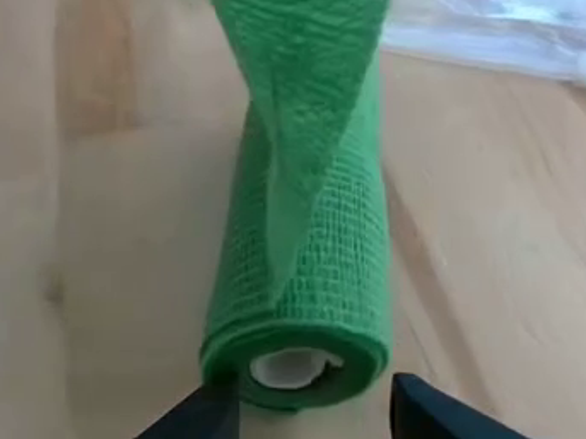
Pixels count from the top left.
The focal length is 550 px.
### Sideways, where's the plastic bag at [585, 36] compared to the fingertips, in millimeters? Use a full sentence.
Measured left/right from the fingertips, the plastic bag at [585, 36] sits 109 millimeters to the right.

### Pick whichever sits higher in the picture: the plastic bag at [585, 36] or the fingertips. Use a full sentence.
In the picture, the plastic bag at [585, 36] appears higher than the fingertips.

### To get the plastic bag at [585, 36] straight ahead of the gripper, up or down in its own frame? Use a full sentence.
In the end effector's frame, the vertical direction toward the plastic bag at [585, 36] is up.

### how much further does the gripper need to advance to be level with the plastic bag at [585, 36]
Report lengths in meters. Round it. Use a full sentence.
The approach-axis offset between the TCP and the plastic bag at [585, 36] is 0.13 meters.

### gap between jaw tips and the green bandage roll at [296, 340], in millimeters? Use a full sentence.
The green bandage roll at [296, 340] lies roughly 16 millimeters from the fingertips.

